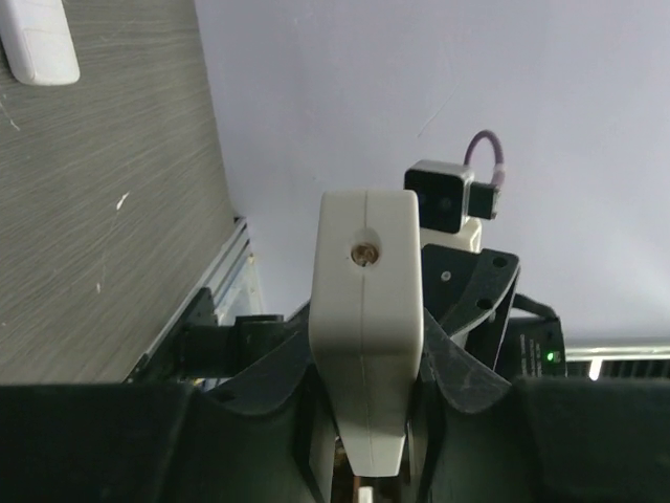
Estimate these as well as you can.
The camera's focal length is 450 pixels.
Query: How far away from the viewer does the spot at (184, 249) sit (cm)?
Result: 58.3 cm from the camera.
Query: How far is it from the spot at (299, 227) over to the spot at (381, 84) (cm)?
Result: I get 27.6 cm.
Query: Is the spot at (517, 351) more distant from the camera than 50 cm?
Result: No.
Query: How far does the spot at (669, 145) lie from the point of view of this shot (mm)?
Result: 677 mm or so.
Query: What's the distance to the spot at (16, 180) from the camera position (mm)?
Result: That's 331 mm.
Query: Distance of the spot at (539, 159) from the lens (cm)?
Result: I'd estimate 71.0 cm.
